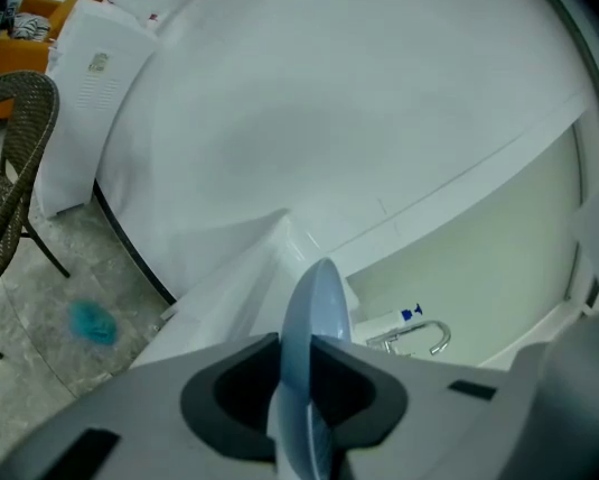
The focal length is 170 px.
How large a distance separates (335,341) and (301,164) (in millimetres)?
388

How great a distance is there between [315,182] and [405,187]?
22.5cm

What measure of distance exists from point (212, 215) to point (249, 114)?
11.75 inches

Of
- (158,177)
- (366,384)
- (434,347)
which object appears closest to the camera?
(366,384)

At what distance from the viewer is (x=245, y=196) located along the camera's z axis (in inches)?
17.33

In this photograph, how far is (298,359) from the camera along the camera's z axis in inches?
3.55

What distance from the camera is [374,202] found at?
398 mm

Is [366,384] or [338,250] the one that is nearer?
[366,384]

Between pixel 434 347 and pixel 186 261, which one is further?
pixel 186 261

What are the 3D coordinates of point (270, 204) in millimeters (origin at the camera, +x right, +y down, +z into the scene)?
(-76, -94, 439)

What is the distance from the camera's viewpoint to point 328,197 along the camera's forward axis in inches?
16.20

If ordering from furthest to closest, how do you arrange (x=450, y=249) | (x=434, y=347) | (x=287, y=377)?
1. (x=450, y=249)
2. (x=434, y=347)
3. (x=287, y=377)

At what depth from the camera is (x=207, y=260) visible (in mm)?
542

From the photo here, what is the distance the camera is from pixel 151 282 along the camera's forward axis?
0.68 meters

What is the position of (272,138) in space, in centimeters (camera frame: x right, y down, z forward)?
(-6.4, -24.8, 37.9)

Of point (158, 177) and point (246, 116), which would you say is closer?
point (246, 116)

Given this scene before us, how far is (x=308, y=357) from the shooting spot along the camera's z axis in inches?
3.49

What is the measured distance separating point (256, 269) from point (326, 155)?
1.014 ft

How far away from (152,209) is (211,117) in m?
0.40

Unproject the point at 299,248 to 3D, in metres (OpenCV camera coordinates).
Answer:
(0.000, 0.021, 0.423)

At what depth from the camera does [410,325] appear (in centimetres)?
45.5

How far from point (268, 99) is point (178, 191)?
37.8cm

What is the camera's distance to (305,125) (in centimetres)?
35.8
